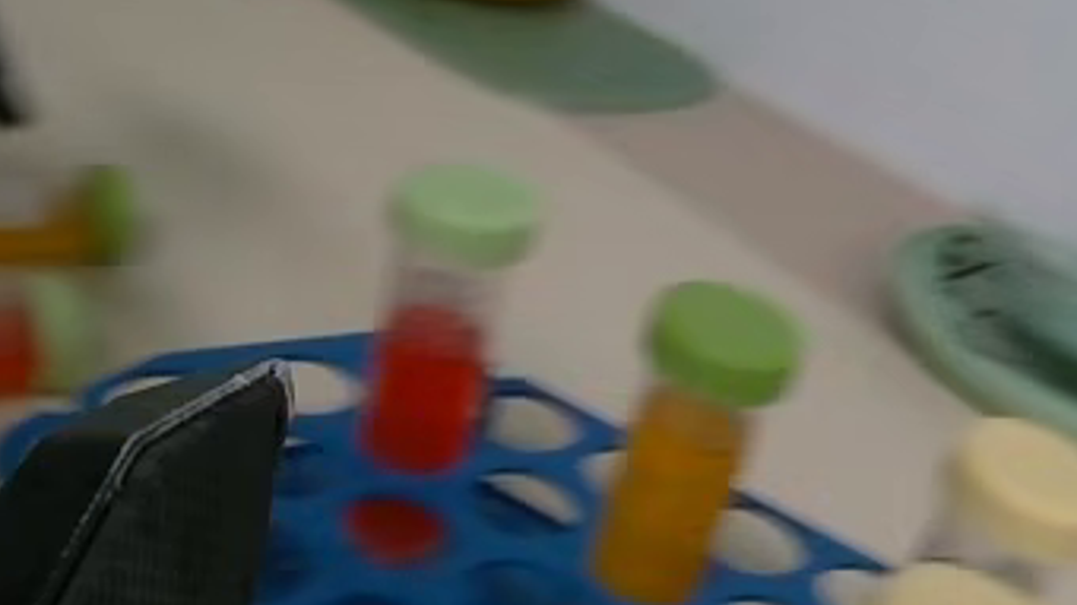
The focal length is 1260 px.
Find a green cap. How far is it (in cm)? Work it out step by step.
Location: (723, 340)
Endpoints: (653, 312), (793, 372)
Size in pixels = √((793 - 653)² + (372 - 312)²) = 152 px
True size ≈ 3.2 cm
Depth = focal length · true size / size in pixels = 1260 · 3.2 / 152 = 26.5 cm
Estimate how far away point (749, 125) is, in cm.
74.3
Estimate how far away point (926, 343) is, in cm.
52.8
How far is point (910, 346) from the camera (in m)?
0.548
